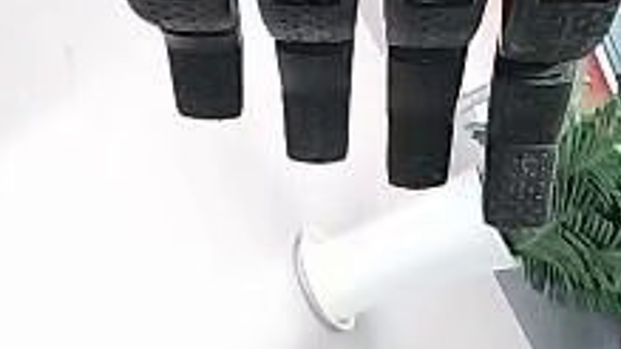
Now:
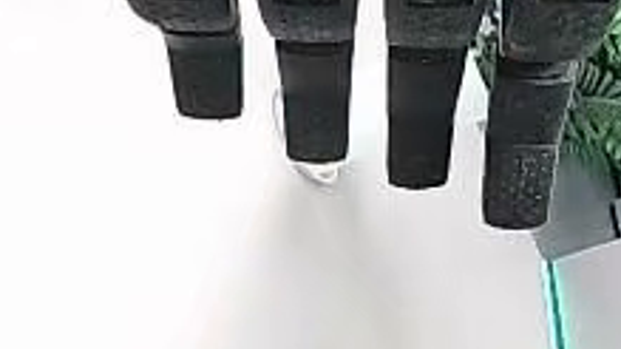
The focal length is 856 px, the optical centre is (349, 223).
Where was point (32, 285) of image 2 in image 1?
out of view
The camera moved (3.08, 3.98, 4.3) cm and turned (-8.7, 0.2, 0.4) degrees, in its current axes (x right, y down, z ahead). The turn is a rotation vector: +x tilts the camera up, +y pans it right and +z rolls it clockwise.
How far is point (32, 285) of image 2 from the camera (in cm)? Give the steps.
Same point in image 1: out of view, so can't triangulate
Depth by eye ~ 108.2 cm
